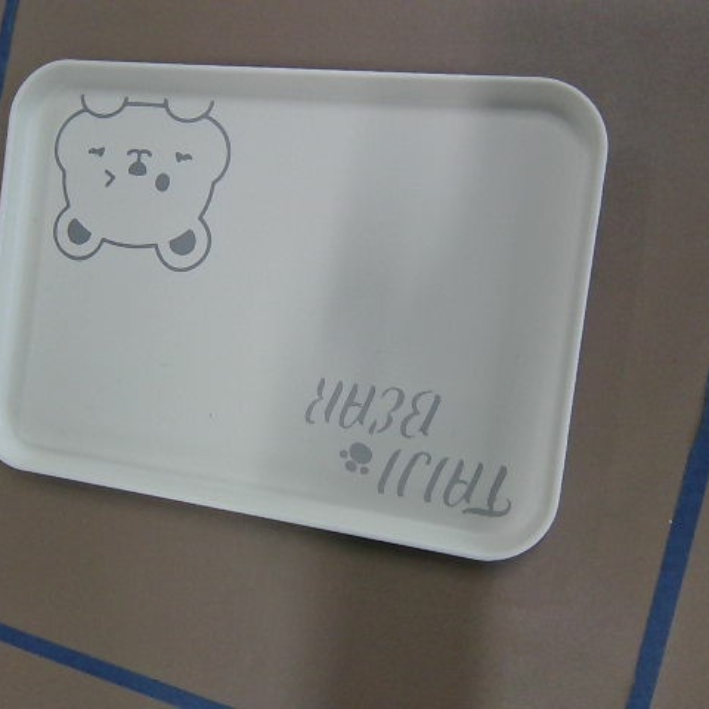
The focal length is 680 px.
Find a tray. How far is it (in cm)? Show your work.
Pixel: (290, 291)
Endpoints: (256, 515), (317, 71)
Span in the image = sqrt((317 - 256)^2 + (515 - 71)^2) = 448 px
Real span: about 22.4 cm
Depth = focal length * real span / span in the image = 680 * 22.4 / 448 = 34.0 cm
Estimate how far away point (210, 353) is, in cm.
35.7
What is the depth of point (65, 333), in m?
0.37
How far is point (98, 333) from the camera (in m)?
0.37
